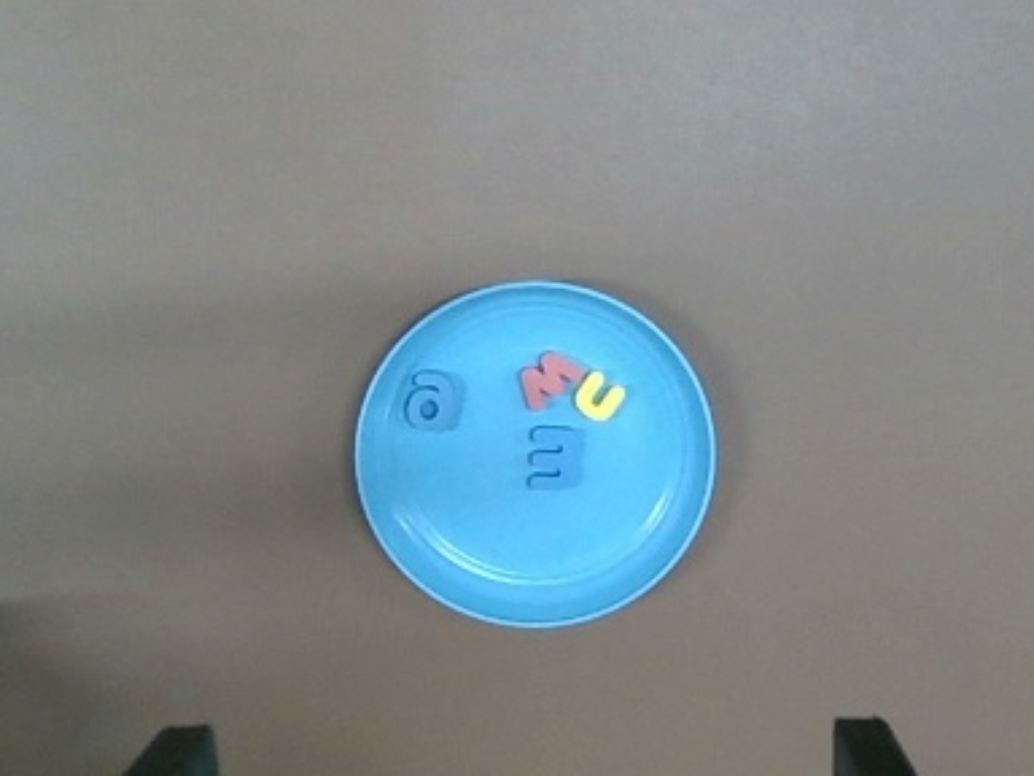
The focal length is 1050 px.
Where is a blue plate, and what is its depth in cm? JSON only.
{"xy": [534, 448], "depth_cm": 58.9}
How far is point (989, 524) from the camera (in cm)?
61.0
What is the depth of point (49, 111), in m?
0.553
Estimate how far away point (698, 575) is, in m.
0.612
